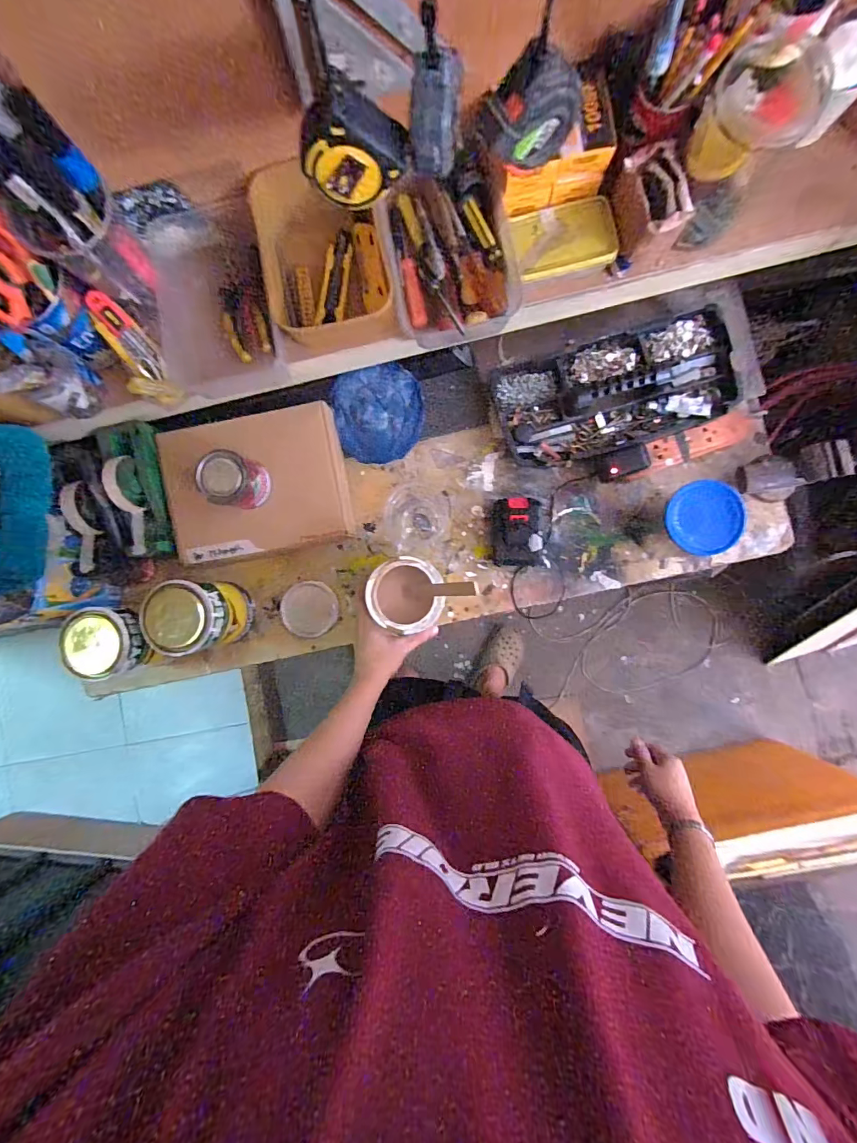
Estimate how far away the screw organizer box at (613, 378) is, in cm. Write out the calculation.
Opposite edges: (500, 430), (730, 359)
Physical size ≈ 37.1 cm
Apparent size = √((730 - 500)² + (430 - 359)²) = 241 px
Focal length ≈ 440 px
Depth = focal length · physical size / apparent size = 440 · 37.1 / 241 = 67.7 cm
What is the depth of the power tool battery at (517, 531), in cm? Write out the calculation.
Opposite edges: (517, 496), (517, 567)
Physical size ≈ 11.2 cm
Apparent size = 567 - 496 = 71 px
Depth = focal length · physical size / apparent size = 440 · 11.2 / 71 = 69.4 cm
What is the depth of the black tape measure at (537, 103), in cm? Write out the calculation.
Opposite edges: (570, 63), (499, 159)
Physical size ≈ 8.7 cm
Apparent size = √((570 - 499)² + (159 - 63)²) = 119 px
Depth = focal length · physical size / apparent size = 440 · 8.7 / 119 = 32.2 cm
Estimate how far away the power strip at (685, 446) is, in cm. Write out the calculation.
Opposite edges: (595, 475), (757, 419)
Physical size ≈ 26.1 cm
Apparent size = √((757 - 595)² + (475 - 419)²) = 171 px
Depth = focal length · physical size / apparent size = 440 · 26.1 / 171 = 67.2 cm
